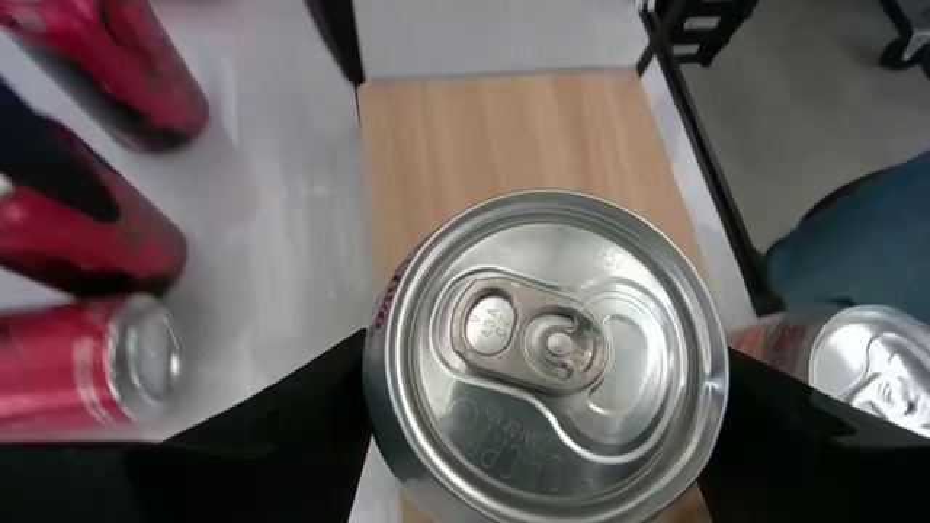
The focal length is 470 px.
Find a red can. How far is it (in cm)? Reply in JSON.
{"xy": [89, 350], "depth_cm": 20.9}
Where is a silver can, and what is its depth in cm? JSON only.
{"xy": [547, 376], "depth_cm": 7.9}
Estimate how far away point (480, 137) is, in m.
0.30
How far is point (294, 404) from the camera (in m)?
0.07
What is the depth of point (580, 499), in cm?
7.4
